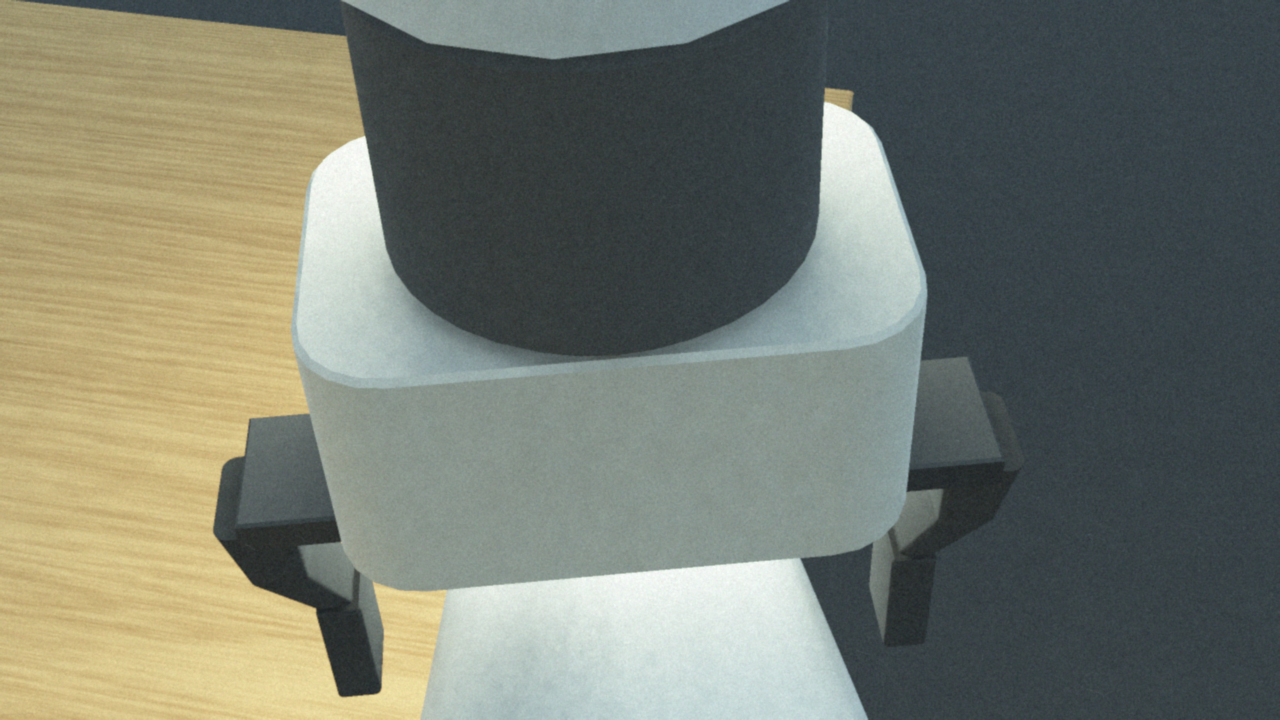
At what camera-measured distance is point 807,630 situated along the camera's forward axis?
27.2cm

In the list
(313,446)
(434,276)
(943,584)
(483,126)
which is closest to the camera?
(483,126)

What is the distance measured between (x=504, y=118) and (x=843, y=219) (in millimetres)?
63

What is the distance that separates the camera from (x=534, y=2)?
0.541ft

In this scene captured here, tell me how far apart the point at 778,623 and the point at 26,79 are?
3.454 feet

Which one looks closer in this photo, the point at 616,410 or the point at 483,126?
the point at 483,126

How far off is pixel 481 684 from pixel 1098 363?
6.897ft

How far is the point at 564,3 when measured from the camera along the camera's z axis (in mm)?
165

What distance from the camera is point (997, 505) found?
25.9 centimetres

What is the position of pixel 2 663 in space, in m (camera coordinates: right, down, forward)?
(-0.293, 0.139, 0.743)

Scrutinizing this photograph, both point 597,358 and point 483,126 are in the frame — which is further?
point 597,358

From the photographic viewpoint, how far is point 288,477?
0.249 meters

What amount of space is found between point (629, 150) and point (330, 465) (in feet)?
0.222

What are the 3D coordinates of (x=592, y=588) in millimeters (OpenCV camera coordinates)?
(-8, 37, 264)

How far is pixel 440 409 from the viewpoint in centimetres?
20.6

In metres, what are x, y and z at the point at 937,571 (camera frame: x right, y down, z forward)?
(0.356, 0.253, 1.936)

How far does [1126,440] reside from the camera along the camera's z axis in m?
2.125

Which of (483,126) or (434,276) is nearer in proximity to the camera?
(483,126)

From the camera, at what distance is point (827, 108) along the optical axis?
0.796 feet

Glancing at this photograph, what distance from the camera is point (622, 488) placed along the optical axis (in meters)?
0.219

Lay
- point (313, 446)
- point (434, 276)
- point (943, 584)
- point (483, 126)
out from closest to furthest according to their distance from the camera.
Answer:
point (483, 126)
point (434, 276)
point (313, 446)
point (943, 584)

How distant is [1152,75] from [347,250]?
2.896 m
